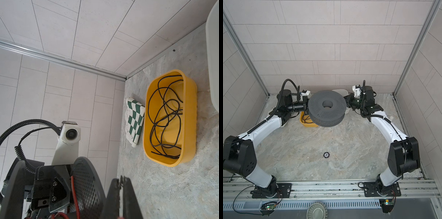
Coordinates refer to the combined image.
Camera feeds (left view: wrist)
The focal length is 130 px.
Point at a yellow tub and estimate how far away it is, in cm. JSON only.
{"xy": [190, 115], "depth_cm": 32.6}
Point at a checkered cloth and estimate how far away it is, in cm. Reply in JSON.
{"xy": [135, 121], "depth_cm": 61.8}
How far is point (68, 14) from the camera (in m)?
0.422
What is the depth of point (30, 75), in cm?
66.5
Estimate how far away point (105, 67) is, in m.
0.772
